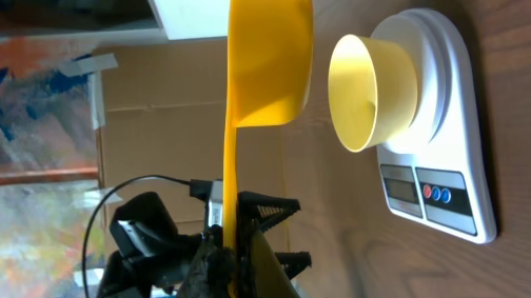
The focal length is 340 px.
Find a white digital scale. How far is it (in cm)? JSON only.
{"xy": [431, 164], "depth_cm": 32.3}
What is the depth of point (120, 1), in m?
1.128
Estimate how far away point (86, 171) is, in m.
1.127
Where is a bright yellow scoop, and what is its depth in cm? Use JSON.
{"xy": [276, 65], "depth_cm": 10.6}
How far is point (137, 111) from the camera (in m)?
1.135
